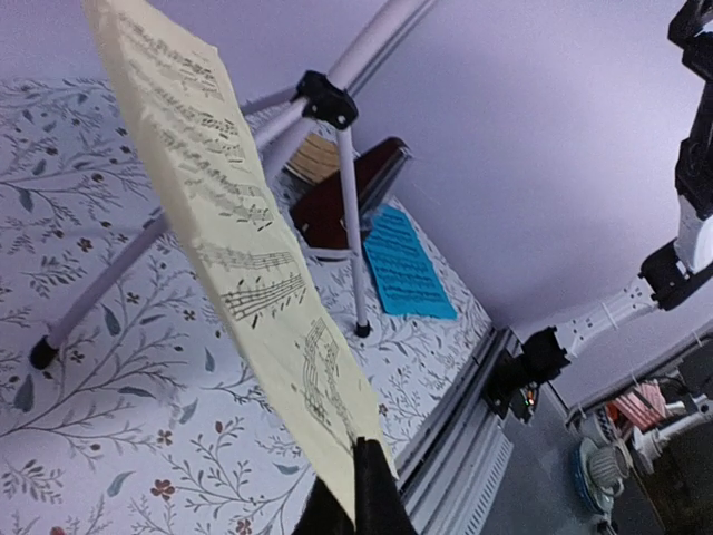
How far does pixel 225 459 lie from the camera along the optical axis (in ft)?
0.977

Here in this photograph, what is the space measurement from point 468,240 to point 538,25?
553 mm

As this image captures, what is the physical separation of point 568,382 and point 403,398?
58.2 cm

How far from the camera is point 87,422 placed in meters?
0.236

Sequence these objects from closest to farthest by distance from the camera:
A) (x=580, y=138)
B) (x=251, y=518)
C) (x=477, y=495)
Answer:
(x=251, y=518) < (x=477, y=495) < (x=580, y=138)

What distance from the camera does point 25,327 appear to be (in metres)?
0.239

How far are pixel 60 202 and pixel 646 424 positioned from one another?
132.1 cm

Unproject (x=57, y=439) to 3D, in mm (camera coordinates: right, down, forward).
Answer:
(-230, 137, 210)

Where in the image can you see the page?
(223,223)

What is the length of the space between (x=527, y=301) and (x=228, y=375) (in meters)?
0.731

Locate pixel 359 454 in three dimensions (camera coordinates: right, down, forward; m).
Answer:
(0.002, 0.047, 0.086)

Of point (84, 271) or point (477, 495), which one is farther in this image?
point (477, 495)

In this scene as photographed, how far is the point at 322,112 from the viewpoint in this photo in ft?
0.945

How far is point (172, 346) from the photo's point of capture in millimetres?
334

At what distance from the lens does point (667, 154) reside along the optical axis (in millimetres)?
596

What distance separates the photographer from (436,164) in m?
0.900

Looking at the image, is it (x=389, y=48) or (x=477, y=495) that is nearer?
(x=477, y=495)

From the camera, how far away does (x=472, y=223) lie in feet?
2.897
